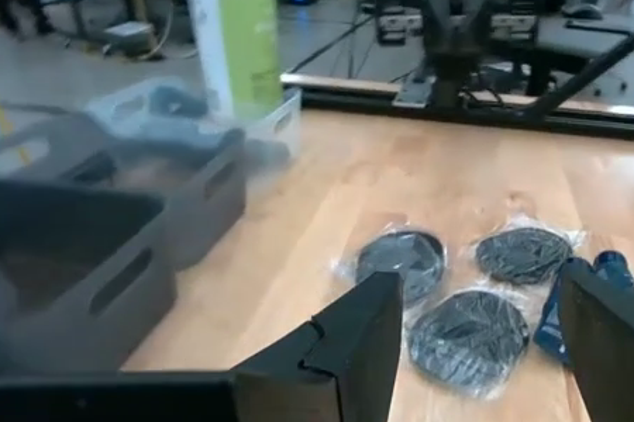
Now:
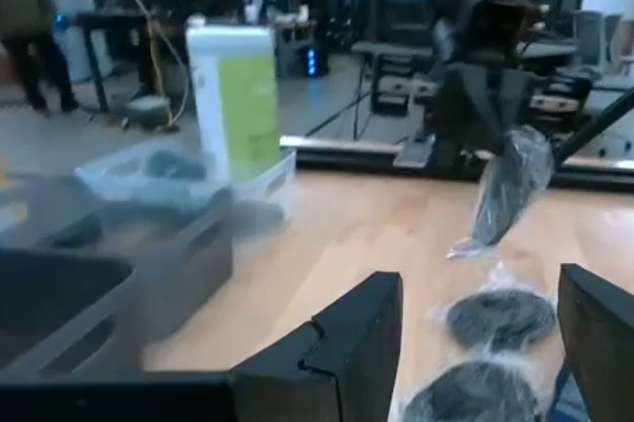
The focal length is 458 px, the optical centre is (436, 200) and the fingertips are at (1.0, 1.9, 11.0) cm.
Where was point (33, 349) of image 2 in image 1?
[89, 275]
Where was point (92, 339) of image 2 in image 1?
[133, 269]
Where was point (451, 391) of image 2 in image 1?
[451, 315]
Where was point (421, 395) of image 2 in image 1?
[425, 318]
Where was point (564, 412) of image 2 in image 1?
[549, 333]
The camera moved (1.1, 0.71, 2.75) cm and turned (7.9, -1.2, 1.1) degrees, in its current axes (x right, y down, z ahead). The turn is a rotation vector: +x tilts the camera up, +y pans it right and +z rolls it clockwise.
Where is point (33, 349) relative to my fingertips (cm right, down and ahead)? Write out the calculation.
Same point in image 1: (89, 275)
Lens distortion: small
Corrected for the turn = (89, 275) rotated by (-7.9, 1.2, -1.1) degrees = (95, 347)
Shift in x = 95 − 33 = 62 px
Pixels from centre = 95 − 436 = -341 px
Depth = (focal length × move right − pixels from centre × move ahead) / shift = (458 × 1.1 − (-341) × 2.75) / 62 = (503.8 − (-937.75)) / 62 = 1441.55 / 62 = 23.3 cm
Right of the camera ≈ -20.8 cm
Down from the camera ≈ 7.7 cm
Offset = (right, down, depth) − fingertips = (-20.8, 7.7, 23.3) − (1.0, 1.9, 11.0) = (-21.8, 5.8, 12.3) cm
Between the fingers? no
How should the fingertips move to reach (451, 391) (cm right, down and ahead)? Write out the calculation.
Same point in image 1: (451, 315)
Lens distortion: small, but the point shifts too little to triangulate reliably
Depth ≈ 30.9 cm
Right of the camera = (x − centre x) × depth / focal length = (451 − 436) × 30.9 / 458 = 1.0 cm
Down from the camera = (y − centre y) × depth / focal length = (391 − 200) × 30.9 / 458 = 12.9 cm
Offset = (right, down, depth) − fingertips = (1.0, 12.9, 30.9) − (1.0, 1.9, 11.0) = (0.0, 11.0, 19.9) cm
Between the fingers? no
